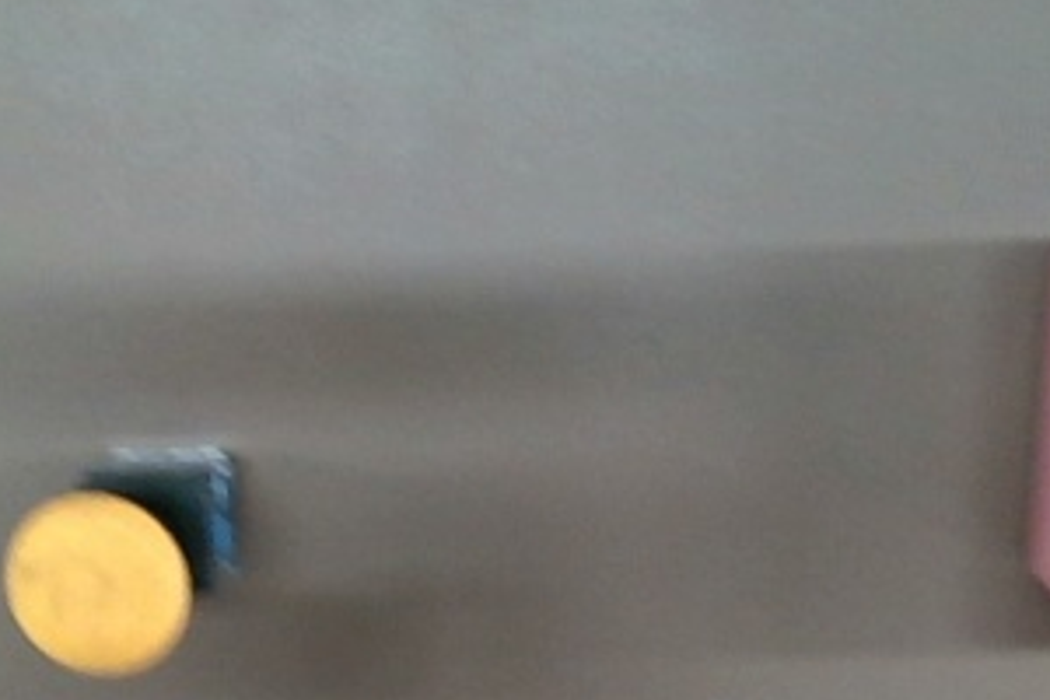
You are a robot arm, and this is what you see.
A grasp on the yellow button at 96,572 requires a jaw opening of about 39 millimeters.
